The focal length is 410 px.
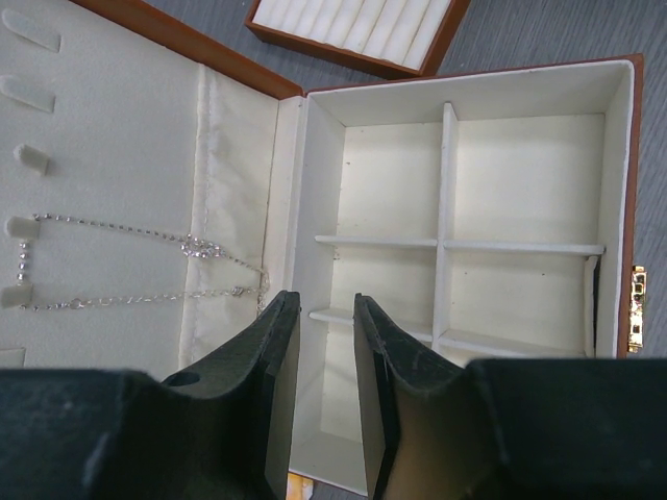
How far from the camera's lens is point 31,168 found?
0.525 feet

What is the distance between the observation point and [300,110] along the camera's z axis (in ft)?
0.812

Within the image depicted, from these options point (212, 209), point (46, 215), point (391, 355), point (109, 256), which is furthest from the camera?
point (212, 209)

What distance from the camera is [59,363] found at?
0.558ft

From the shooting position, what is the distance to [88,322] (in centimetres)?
17.8

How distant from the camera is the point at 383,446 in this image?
73 millimetres

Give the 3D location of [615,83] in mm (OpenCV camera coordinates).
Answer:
(136, -82, 196)

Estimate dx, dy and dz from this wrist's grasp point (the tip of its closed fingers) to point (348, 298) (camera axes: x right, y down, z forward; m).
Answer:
(0.013, 0.014, 0.138)

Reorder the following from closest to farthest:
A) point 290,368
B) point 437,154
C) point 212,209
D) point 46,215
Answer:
point 290,368
point 46,215
point 212,209
point 437,154

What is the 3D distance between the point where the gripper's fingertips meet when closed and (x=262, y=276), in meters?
0.104

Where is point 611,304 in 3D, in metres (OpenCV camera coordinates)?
(0.125, 0.024, 0.183)

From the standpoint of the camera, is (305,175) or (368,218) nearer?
(305,175)

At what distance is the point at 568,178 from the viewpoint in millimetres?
237

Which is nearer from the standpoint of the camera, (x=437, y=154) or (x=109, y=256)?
(x=109, y=256)

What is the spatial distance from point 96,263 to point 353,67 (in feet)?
0.717

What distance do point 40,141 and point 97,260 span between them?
0.175 ft

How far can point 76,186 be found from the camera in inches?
6.81

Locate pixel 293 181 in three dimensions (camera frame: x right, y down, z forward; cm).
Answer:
(-2.5, -4.2, 24.5)

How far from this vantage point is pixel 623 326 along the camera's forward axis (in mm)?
177

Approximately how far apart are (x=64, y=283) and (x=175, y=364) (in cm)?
6.8

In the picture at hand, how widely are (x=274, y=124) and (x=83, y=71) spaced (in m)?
0.109

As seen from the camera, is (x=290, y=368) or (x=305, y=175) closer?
(x=290, y=368)

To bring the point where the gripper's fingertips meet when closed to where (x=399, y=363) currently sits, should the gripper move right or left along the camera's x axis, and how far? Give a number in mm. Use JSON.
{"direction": "right", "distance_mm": 17}

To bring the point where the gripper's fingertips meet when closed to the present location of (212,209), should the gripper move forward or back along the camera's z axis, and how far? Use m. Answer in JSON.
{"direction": "forward", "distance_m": 0.073}

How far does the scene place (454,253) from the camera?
259 mm

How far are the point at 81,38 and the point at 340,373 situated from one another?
236 mm

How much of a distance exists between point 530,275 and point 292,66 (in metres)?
0.236
